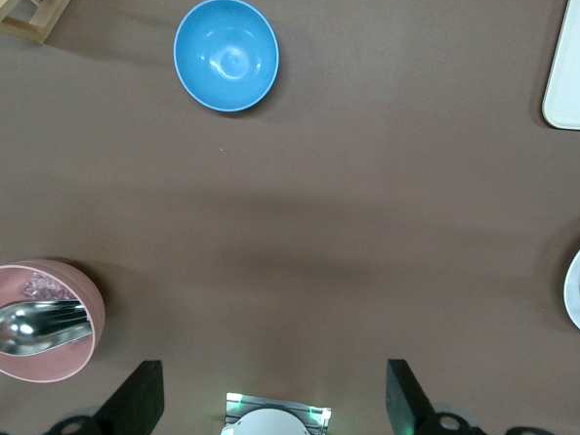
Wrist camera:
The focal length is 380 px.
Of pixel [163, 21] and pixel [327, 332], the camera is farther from pixel [327, 332].
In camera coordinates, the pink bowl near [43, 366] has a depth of 23.9 inches.
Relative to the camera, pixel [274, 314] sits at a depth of 25.0 inches.
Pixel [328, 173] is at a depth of 22.3 inches.
